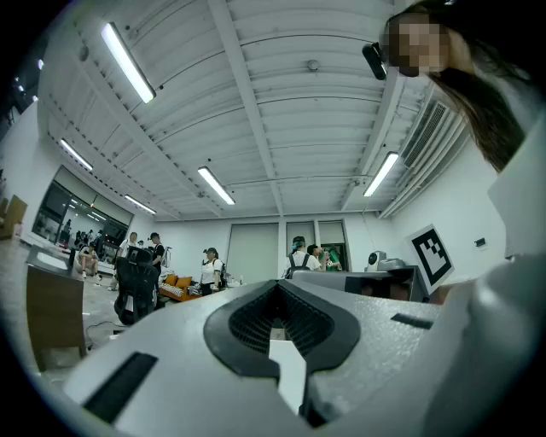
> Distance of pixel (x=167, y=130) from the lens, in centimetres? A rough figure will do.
About 148 centimetres.
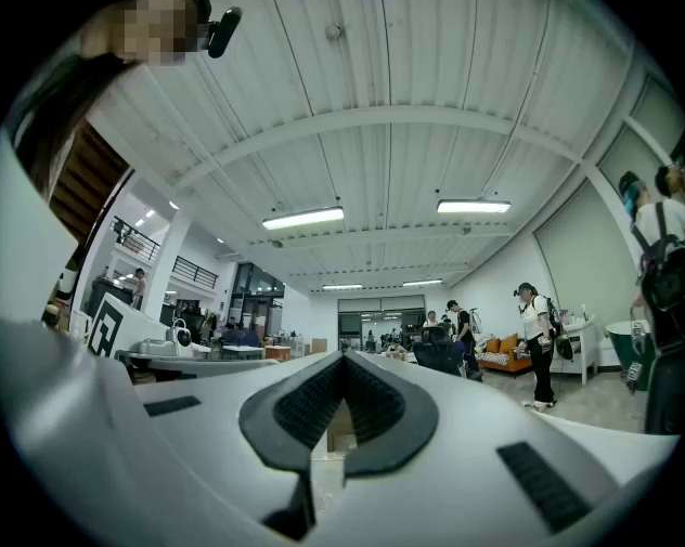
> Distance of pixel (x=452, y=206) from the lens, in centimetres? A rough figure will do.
About 179 centimetres.
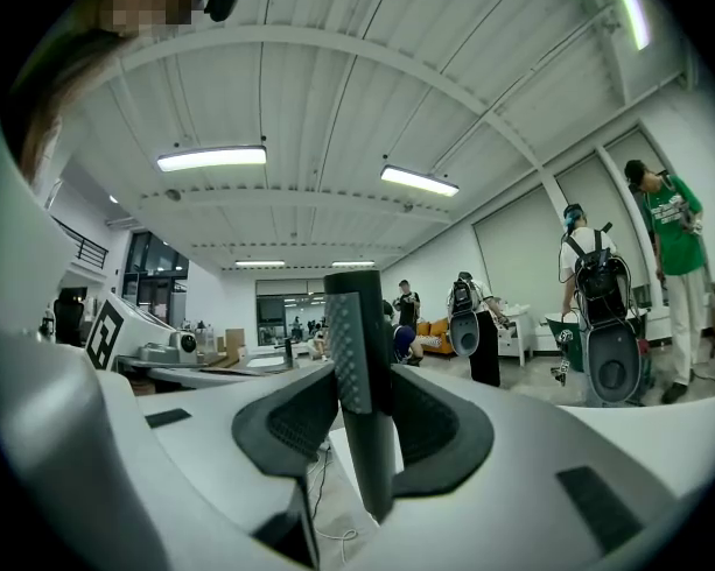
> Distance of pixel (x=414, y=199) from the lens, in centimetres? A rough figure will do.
About 282 centimetres.
